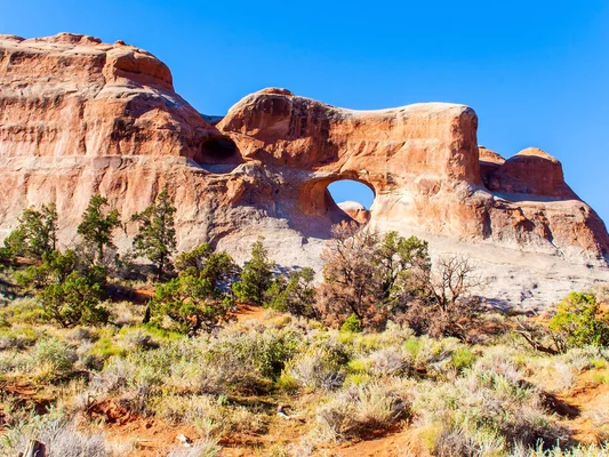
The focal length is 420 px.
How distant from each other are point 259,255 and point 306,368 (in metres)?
20.0

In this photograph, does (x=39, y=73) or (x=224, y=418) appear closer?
(x=224, y=418)

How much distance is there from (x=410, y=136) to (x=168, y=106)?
20994mm

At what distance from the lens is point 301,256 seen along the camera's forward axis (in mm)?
29802

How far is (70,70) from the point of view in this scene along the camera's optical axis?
3751 cm

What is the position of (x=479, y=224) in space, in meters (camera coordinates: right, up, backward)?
(13.29, 0.31, -31.87)

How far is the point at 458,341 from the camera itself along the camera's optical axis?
1415cm

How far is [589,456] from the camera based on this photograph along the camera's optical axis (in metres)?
3.55

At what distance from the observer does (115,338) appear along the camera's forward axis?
1144cm

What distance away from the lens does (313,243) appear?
103 feet

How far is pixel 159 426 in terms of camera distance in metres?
5.34

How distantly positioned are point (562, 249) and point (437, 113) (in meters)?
14.7

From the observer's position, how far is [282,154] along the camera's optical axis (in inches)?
1487

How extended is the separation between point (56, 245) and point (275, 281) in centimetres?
1691

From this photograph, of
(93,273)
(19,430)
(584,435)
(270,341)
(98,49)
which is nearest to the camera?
(19,430)

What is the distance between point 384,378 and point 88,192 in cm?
3163

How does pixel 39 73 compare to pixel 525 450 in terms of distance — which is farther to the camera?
pixel 39 73

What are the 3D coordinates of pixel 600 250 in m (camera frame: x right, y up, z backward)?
(22.13, -1.66, -31.24)

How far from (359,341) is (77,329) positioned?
8228mm

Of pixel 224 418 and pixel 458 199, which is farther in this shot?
pixel 458 199

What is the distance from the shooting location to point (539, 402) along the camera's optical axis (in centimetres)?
581

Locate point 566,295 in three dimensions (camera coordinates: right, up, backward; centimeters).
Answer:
(1604, -409, -2563)

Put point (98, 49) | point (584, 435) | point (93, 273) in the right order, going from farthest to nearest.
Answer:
point (98, 49), point (93, 273), point (584, 435)
